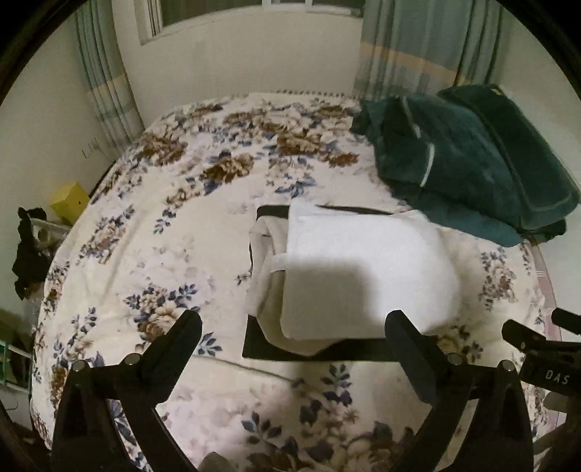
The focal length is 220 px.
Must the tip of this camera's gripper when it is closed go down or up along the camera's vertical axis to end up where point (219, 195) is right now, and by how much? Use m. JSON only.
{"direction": "up", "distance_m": 0.161}

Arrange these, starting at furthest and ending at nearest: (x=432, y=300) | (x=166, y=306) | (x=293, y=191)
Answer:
(x=293, y=191)
(x=166, y=306)
(x=432, y=300)

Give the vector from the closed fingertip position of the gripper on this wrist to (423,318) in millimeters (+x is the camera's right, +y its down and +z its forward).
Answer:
(168, 58, 110)

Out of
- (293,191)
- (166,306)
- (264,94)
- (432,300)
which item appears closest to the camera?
(432,300)

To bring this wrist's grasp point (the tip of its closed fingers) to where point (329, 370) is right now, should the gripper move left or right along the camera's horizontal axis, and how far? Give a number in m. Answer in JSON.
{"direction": "right", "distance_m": 0.060}

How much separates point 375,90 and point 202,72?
115.8 centimetres

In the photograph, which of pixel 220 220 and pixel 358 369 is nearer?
pixel 358 369

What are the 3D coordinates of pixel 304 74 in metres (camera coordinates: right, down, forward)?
(0.076, -1.113, 1.131)

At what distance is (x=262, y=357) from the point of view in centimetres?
26.5

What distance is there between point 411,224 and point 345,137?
0.54 m

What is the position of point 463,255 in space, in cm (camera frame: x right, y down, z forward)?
(43.2, 2.4, 44.3)

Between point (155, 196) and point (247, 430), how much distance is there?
23.40 inches

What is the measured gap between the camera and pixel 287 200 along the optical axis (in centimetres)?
51.6

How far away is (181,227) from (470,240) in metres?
0.75

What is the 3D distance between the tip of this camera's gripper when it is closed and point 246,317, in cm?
27.0

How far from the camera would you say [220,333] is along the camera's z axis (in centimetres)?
35.3

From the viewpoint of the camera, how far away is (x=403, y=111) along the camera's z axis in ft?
1.61

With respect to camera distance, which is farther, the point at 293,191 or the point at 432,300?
the point at 293,191

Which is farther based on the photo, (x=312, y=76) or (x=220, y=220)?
(x=312, y=76)

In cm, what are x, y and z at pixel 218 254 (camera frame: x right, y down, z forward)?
(-15.2, 1.7, 43.8)

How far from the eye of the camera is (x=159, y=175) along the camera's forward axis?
0.57 metres

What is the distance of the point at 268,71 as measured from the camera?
3.657 feet

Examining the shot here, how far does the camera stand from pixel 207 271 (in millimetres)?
417

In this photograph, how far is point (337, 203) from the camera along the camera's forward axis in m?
0.52

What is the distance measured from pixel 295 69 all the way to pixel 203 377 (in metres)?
1.58

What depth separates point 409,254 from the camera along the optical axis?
258mm

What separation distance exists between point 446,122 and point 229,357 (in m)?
0.76
